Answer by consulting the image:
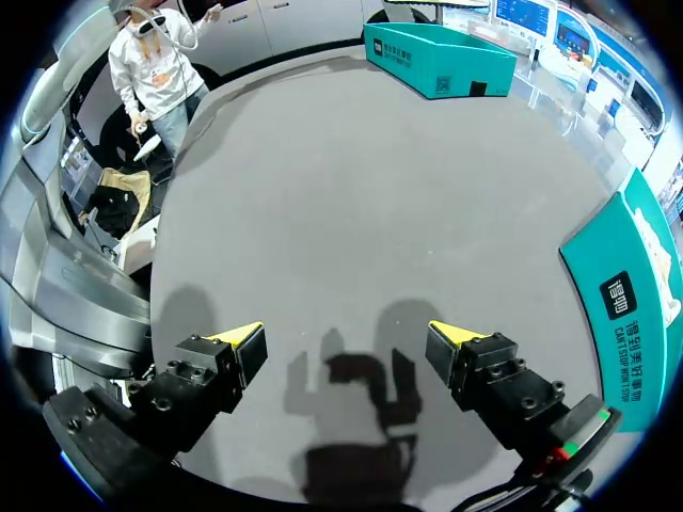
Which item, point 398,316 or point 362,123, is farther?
point 362,123

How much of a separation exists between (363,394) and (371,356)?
0.040m

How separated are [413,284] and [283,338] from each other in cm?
15.1

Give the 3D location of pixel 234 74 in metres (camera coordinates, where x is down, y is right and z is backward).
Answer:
(-1.809, -1.183, -1.655)

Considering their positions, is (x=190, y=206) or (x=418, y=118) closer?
(x=190, y=206)

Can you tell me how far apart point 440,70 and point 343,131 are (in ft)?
0.852

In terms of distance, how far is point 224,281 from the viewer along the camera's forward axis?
261 millimetres

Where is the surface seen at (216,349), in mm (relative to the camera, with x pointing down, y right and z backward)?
(37, -46, -64)

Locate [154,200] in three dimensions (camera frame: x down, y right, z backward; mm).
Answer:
(-419, -1769, -1494)

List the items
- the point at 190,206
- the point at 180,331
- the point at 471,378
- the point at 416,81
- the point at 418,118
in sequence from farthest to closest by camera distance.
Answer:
the point at 416,81
the point at 418,118
the point at 190,206
the point at 180,331
the point at 471,378

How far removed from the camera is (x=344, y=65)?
55.5cm

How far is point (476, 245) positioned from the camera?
0.242m

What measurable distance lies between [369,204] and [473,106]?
0.384 m

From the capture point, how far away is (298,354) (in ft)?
0.696

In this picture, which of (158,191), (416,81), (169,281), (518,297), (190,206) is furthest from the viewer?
(158,191)

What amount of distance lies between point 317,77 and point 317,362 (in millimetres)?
686

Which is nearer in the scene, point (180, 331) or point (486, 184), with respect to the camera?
point (180, 331)

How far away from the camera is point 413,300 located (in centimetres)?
22.5

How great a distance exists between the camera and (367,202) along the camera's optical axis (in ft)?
0.947

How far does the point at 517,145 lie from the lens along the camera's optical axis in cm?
31.6

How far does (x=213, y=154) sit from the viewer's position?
400 millimetres

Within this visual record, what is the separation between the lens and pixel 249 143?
1.289 ft

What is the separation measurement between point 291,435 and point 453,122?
0.545m
